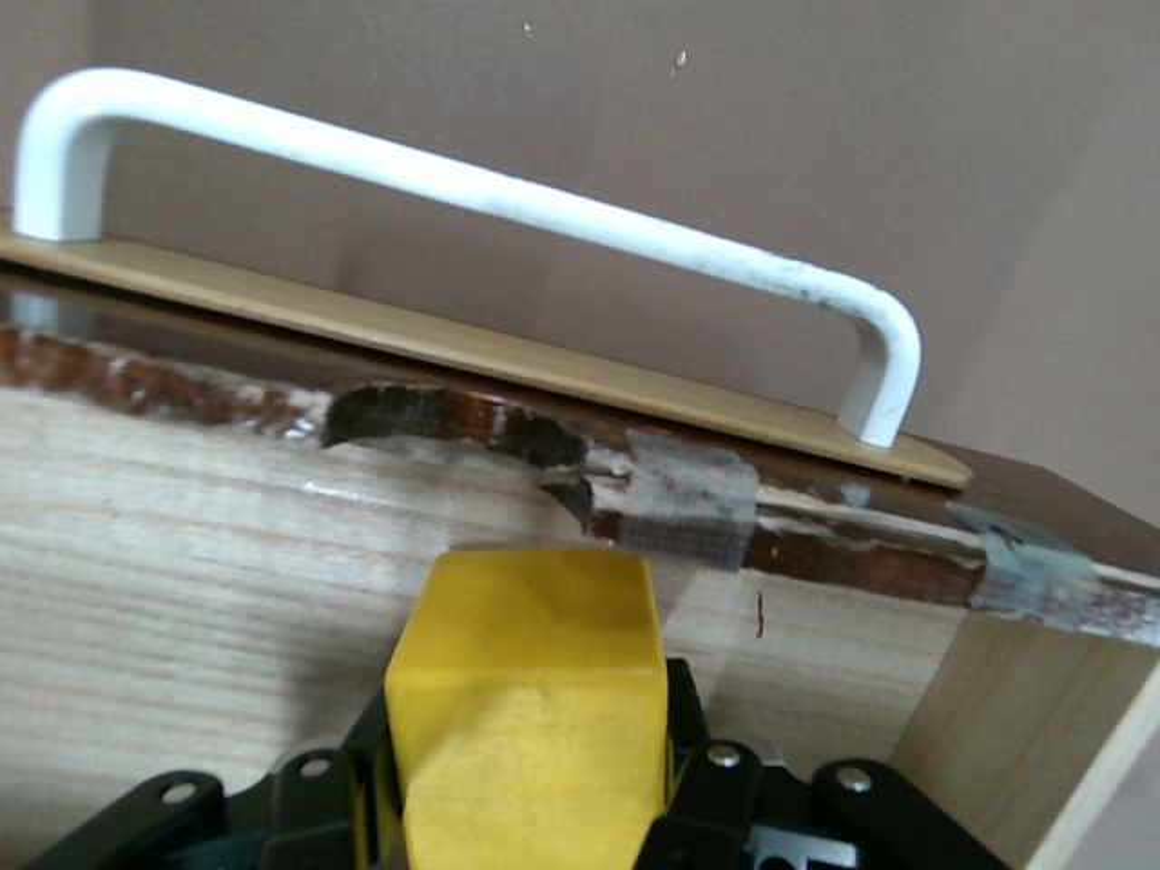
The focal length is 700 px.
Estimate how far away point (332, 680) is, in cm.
18.7
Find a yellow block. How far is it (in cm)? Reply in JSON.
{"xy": [530, 689], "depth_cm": 12.7}
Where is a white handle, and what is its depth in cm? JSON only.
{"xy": [75, 122], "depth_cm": 11.2}
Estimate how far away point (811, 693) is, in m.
0.203
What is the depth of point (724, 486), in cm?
10.7
